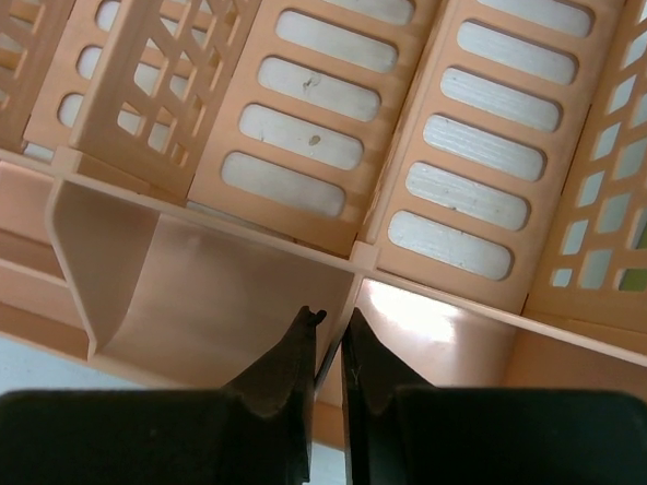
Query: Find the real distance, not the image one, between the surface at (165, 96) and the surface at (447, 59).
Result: 12.1 cm.
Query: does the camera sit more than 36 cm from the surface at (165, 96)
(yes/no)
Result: No.
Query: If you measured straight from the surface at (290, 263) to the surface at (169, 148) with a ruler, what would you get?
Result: 6.6 cm.
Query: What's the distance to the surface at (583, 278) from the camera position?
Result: 15.4 cm.
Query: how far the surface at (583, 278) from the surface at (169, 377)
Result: 16.1 cm.
